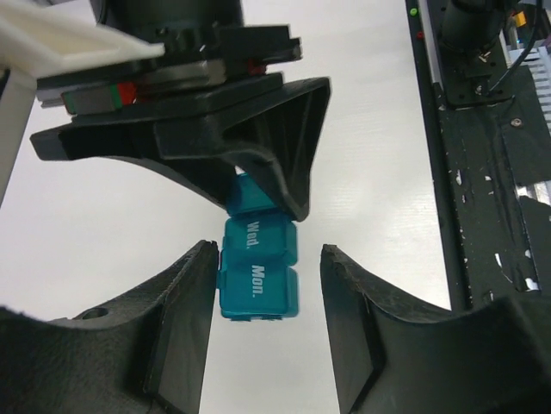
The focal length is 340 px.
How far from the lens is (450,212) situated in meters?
0.36

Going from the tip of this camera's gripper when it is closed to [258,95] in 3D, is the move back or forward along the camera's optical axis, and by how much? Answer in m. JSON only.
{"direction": "back", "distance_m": 0.041}

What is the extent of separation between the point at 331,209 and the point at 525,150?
21.7 centimetres

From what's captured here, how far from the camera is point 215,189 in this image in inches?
7.73

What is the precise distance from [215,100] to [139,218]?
400 mm

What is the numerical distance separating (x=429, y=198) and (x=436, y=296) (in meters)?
0.10

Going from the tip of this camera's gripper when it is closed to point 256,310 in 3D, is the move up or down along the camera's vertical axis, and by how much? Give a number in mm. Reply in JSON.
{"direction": "down", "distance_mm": 30}

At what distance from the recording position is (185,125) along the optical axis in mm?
94

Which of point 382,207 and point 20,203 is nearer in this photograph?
point 382,207

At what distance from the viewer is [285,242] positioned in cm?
17.4

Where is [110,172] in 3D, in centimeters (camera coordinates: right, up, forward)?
(-24.1, 5.2, 49.0)

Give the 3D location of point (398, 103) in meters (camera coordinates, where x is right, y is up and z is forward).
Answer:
(0.152, 0.132, 0.420)

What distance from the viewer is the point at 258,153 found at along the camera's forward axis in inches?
4.88

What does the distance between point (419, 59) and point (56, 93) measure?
44.3 cm

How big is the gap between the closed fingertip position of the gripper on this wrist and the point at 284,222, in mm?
35

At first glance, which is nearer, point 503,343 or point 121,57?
point 503,343

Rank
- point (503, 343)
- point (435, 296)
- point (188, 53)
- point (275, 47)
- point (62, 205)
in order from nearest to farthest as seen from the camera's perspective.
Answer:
point (503, 343) → point (188, 53) → point (275, 47) → point (435, 296) → point (62, 205)

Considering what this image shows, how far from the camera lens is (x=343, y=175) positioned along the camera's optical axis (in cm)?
40.3

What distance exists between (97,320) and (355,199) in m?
0.35

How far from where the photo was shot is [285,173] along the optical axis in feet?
0.54

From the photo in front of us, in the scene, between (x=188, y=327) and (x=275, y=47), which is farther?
(x=275, y=47)

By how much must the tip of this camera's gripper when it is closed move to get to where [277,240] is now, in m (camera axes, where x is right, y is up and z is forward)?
(0.004, 0.002, 0.027)

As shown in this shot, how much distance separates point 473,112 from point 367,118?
12.0 centimetres

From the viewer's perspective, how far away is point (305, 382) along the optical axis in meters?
0.34

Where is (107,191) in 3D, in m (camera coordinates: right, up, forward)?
(-0.241, 0.024, 0.478)

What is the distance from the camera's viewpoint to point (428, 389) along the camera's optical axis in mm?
56

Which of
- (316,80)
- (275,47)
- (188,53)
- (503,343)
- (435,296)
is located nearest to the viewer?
(503,343)
